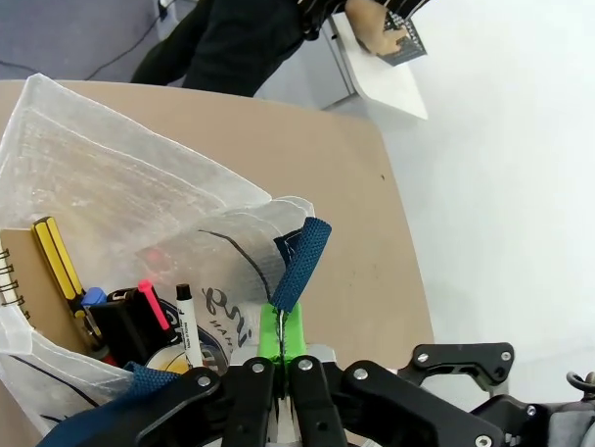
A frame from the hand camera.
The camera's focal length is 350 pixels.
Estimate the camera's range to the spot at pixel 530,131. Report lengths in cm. 109.6 centimeters
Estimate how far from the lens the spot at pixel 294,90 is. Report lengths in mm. 1561 millimeters
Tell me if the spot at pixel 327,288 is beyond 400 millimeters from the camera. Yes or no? Yes
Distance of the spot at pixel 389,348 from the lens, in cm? 64.8 centimeters
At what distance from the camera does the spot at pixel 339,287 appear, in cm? 56.7 centimeters
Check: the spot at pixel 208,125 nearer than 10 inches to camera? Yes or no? No
